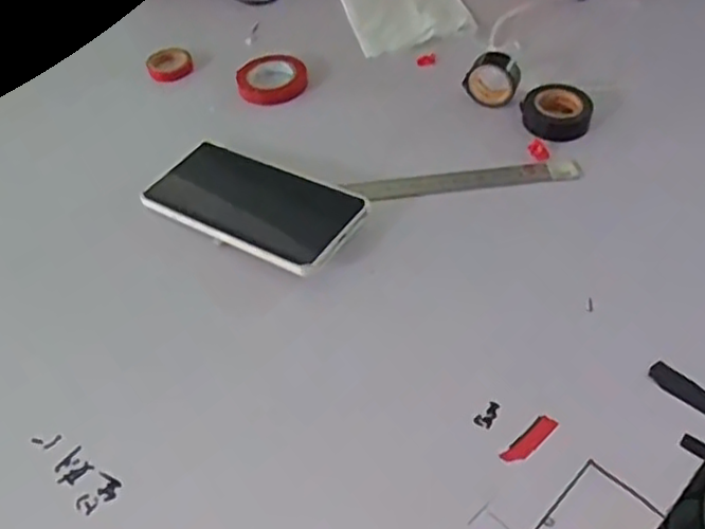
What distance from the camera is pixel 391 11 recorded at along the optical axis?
0.70m

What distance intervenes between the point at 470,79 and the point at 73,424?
0.43 metres

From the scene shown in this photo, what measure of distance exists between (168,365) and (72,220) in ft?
0.48

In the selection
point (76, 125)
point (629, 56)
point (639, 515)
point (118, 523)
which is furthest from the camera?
point (629, 56)

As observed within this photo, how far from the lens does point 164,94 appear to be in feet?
2.10

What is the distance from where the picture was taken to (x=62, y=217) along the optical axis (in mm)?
604

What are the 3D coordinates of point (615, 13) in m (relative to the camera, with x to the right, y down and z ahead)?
(0.278, -0.266, 0.757)

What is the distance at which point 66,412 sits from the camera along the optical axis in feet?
1.86

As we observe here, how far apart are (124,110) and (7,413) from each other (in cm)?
27.2

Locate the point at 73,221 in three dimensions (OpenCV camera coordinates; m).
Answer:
(-0.235, -0.036, 0.604)

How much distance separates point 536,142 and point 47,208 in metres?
0.41

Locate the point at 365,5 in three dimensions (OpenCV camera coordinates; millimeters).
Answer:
(13, -258, 713)

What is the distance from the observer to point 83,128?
0.63 m

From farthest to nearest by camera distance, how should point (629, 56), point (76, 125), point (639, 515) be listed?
point (629, 56)
point (76, 125)
point (639, 515)

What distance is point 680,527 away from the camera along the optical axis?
3.267ft

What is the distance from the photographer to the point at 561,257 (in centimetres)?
55.0

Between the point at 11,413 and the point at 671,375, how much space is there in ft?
1.55

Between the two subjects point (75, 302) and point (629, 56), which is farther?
point (629, 56)

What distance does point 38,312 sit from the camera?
584 mm

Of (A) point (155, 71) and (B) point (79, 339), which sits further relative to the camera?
(A) point (155, 71)

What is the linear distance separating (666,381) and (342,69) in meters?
0.40

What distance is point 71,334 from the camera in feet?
1.92

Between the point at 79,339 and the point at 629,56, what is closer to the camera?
the point at 79,339
